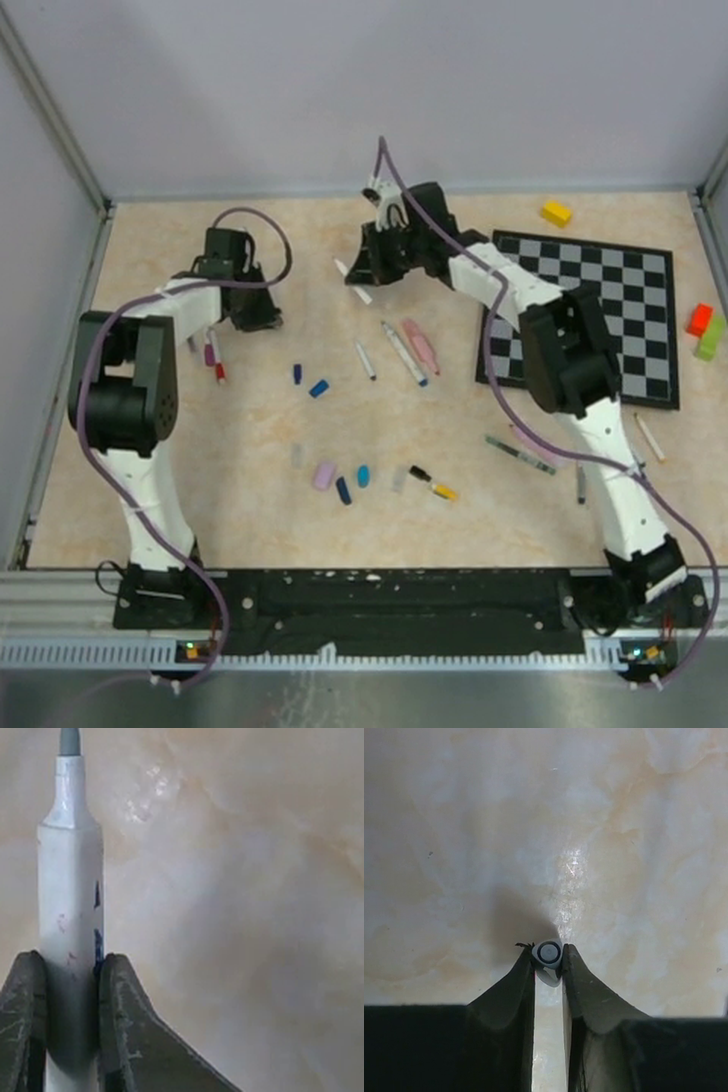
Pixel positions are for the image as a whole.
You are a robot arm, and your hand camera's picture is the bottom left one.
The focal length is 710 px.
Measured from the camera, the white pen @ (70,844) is 126 millimetres away.
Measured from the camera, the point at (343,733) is 172 millimetres away.
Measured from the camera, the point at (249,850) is 180 millimetres away.
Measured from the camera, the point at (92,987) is 130 millimetres away.
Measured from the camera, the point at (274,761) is 178 millimetres away.
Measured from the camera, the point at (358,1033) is 170 millimetres away.
